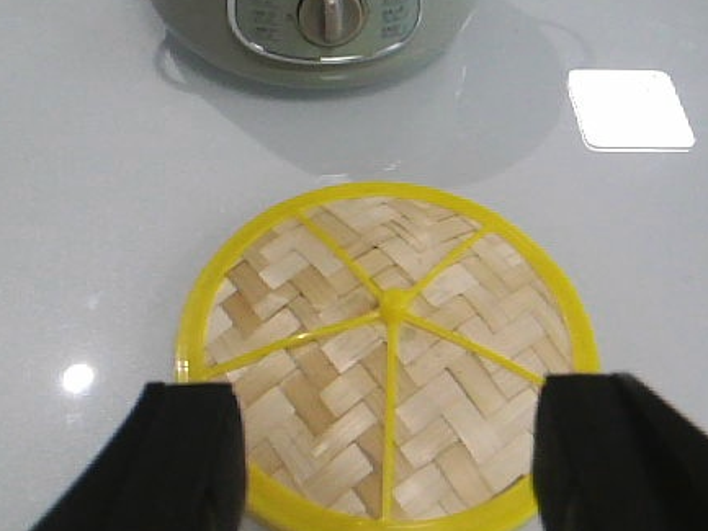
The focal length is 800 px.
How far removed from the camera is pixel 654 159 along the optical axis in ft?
1.79

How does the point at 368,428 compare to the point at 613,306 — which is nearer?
the point at 368,428

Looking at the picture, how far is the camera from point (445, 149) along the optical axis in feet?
1.77

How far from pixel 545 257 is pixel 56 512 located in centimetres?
40.3

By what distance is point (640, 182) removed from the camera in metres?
0.53

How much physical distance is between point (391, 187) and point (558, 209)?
0.11 meters

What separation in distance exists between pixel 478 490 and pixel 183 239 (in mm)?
225

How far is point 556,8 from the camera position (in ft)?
2.11

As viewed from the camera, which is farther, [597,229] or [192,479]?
[597,229]

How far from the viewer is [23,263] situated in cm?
46.4

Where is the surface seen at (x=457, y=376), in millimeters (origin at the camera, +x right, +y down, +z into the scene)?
(50, 54, 396)

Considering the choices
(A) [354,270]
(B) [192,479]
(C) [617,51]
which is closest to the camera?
(B) [192,479]

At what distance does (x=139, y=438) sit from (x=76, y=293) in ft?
1.24

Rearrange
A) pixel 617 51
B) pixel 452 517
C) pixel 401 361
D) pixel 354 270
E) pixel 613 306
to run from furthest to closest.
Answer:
pixel 617 51 → pixel 613 306 → pixel 354 270 → pixel 401 361 → pixel 452 517

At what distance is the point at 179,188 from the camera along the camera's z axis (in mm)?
505

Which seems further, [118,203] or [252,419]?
[118,203]

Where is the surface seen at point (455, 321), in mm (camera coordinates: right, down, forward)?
(52, 28, 413)

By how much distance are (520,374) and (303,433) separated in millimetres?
112

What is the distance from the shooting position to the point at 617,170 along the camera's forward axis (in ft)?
1.76

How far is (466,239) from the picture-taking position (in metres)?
0.46

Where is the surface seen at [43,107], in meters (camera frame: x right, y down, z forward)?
(-0.208, -0.106, 0.540)

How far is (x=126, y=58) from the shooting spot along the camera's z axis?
57.6 centimetres

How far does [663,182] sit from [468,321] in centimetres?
20.5
